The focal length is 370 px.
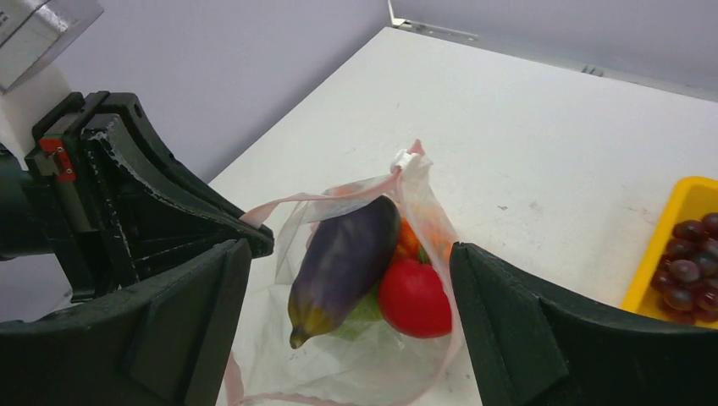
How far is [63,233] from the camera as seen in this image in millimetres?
170

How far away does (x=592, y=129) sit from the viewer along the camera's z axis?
502 mm

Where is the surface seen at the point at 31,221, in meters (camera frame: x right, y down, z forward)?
(-0.153, 0.009, 0.171)

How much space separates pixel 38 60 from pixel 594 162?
54.3 cm

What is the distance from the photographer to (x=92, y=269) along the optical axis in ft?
0.61

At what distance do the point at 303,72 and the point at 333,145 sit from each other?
20.3cm

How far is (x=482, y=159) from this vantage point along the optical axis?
20.69 inches

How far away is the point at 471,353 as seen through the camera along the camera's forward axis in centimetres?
12.4

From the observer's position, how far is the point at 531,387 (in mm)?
82

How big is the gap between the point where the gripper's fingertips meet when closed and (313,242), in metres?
0.16

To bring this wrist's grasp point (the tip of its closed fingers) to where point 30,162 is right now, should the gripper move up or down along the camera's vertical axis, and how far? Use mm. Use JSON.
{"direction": "up", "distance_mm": 35}

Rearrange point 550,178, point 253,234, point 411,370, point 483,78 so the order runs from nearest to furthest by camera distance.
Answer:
point 253,234, point 411,370, point 550,178, point 483,78

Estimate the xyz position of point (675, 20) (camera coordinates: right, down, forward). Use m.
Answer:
(0.409, -0.234, 0.467)

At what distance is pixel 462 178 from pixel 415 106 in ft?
0.59

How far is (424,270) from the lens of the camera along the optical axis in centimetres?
31.3

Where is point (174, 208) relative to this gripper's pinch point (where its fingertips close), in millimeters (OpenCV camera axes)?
(-93, -15, 45)

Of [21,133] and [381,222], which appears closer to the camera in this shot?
[21,133]

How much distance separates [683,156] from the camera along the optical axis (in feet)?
1.45

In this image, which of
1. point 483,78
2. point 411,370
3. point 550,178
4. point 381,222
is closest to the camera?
point 381,222

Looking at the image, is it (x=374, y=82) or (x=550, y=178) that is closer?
(x=550, y=178)

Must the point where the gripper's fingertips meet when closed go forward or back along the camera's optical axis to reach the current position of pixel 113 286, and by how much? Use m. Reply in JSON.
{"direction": "forward", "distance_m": 0.049}

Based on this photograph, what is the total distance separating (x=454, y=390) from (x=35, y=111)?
1.287ft

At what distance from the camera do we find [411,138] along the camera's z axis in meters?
0.59

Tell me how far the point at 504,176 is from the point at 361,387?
0.32 metres

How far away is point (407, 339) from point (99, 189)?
0.34m

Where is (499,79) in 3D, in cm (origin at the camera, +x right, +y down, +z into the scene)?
(23.9, -20.7, 61.3)
